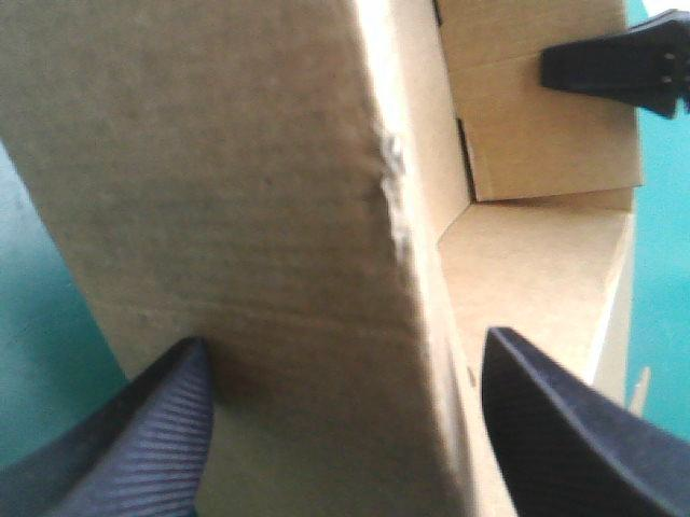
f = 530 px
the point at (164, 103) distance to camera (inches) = 4
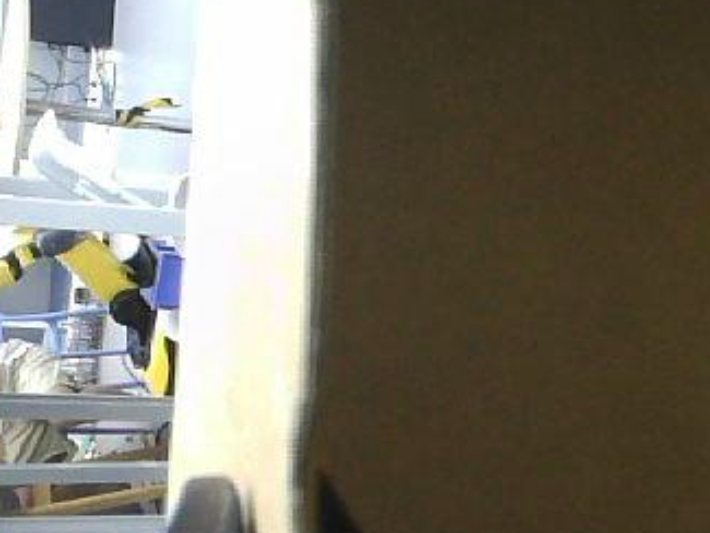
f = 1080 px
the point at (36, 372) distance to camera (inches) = 143
